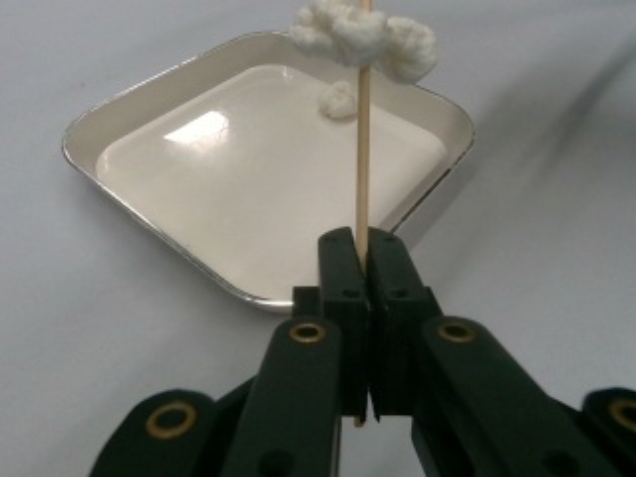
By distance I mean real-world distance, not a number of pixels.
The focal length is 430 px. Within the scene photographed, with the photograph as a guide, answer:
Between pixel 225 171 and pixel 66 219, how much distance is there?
7.1cm

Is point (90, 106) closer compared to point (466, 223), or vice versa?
point (466, 223)

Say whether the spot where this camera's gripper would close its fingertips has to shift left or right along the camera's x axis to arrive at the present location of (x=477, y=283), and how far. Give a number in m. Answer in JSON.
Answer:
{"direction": "right", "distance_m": 0.055}

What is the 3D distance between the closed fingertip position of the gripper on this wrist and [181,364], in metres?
0.071

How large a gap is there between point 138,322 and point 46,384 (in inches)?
1.30

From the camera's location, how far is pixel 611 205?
8.01 inches

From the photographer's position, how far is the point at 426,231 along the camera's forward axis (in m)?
0.187

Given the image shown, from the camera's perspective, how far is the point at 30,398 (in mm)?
135

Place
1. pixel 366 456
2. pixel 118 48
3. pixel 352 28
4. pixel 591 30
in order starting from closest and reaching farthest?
1. pixel 352 28
2. pixel 366 456
3. pixel 118 48
4. pixel 591 30

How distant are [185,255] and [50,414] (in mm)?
64

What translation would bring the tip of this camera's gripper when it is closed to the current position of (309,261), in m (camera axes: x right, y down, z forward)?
(-0.012, 0.002, 0.059)

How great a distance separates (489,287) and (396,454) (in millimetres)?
75

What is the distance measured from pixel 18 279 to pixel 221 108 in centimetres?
12.8

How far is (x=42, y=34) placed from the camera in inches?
11.06

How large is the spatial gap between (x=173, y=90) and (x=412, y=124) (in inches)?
5.06

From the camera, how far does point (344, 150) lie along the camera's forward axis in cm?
21.6

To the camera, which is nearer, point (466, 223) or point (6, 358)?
point (6, 358)

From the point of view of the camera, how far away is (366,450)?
0.429 ft

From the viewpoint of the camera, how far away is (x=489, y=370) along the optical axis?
0.202ft

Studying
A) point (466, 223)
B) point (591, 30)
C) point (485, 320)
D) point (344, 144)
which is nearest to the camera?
point (485, 320)

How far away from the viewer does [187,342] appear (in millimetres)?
150

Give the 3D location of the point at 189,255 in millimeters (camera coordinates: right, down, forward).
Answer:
(-45, 6, 151)

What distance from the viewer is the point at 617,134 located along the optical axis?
0.239 m

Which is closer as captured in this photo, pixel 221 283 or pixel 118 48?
pixel 221 283

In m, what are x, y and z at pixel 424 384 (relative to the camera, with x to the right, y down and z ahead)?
(0.017, 0.024, 0.070)

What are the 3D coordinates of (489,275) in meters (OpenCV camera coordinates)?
(0.069, 0.015, 0.174)

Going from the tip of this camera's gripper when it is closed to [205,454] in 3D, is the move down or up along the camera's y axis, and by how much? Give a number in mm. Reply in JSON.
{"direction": "down", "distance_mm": 19}
